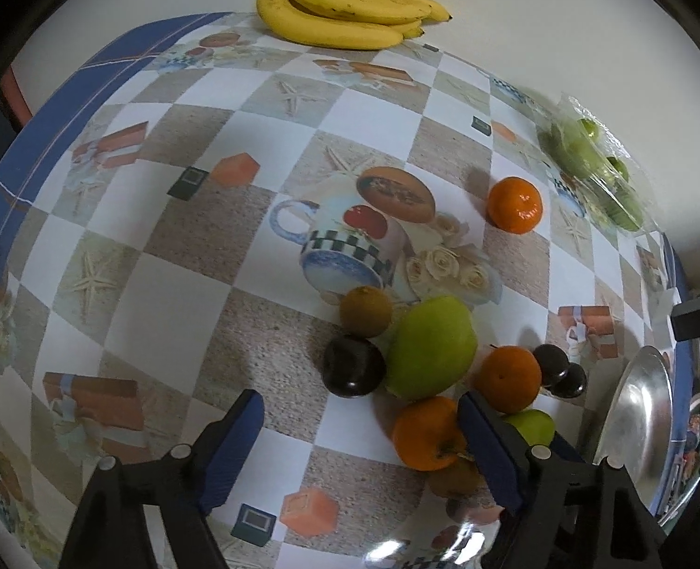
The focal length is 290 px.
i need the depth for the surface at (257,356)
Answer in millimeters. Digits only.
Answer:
135
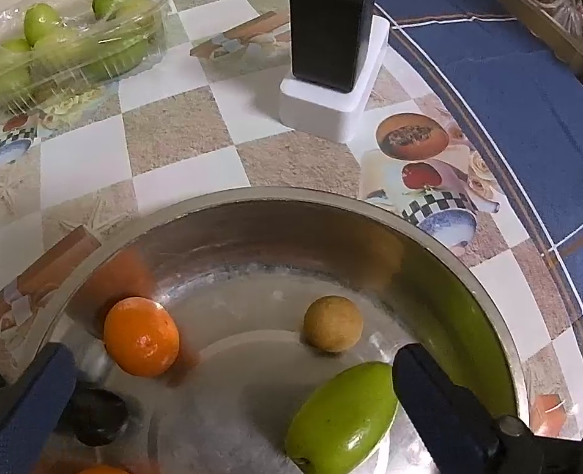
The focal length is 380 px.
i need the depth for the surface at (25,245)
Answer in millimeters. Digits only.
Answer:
194
